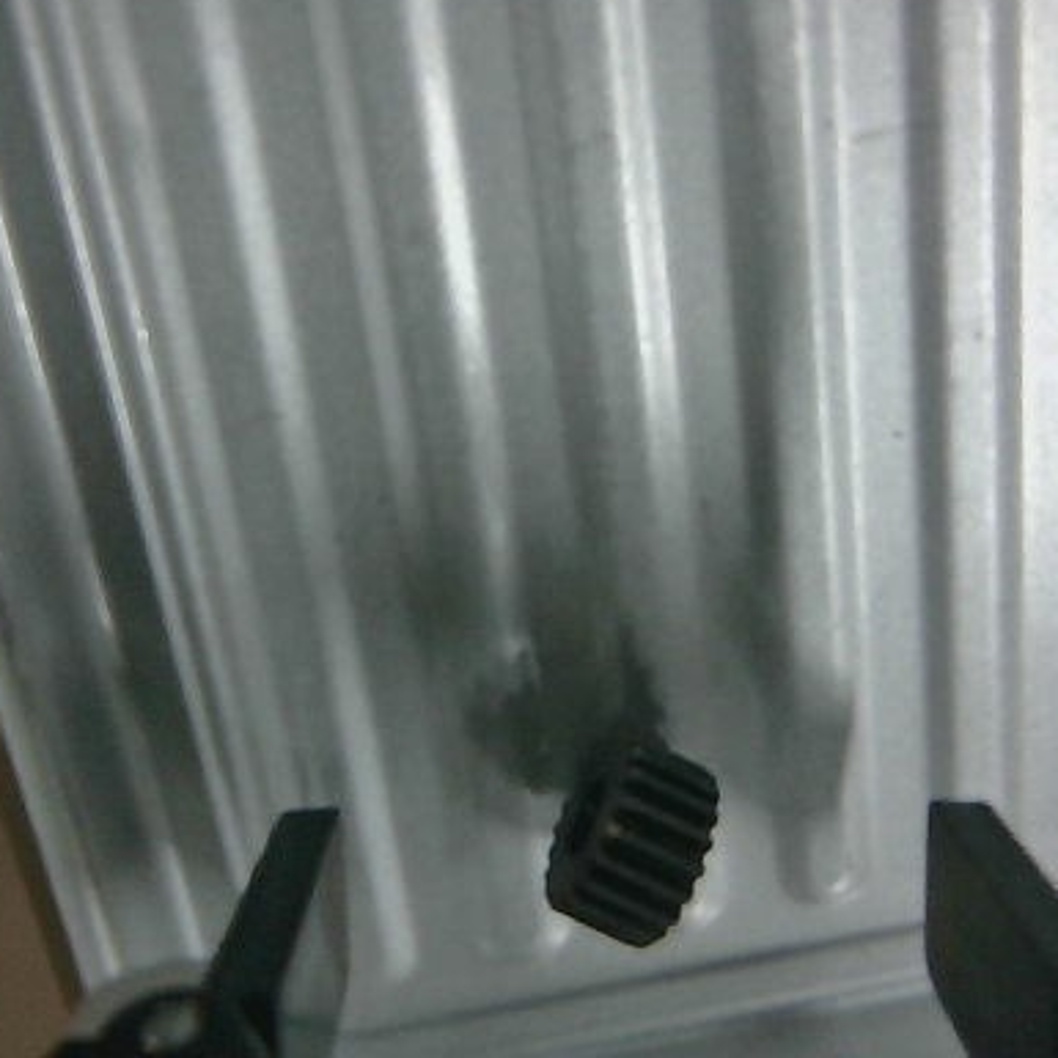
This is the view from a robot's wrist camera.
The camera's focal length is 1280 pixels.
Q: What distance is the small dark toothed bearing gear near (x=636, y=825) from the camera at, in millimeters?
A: Approximately 150mm.
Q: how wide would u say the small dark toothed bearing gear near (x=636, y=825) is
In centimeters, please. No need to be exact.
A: Approximately 2cm.
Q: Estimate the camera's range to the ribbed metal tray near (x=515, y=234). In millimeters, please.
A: Approximately 135mm.
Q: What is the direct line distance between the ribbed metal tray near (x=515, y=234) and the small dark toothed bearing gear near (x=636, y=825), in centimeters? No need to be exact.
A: Approximately 7cm.
